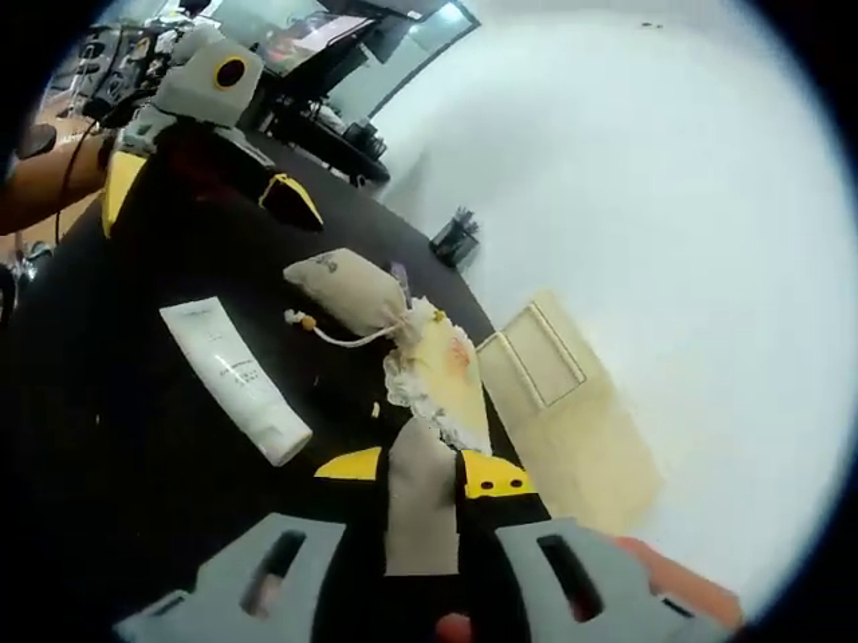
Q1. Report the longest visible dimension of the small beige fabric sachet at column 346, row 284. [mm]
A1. around 89 millimeters

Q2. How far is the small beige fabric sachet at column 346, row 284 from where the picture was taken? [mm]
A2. around 223 millimeters

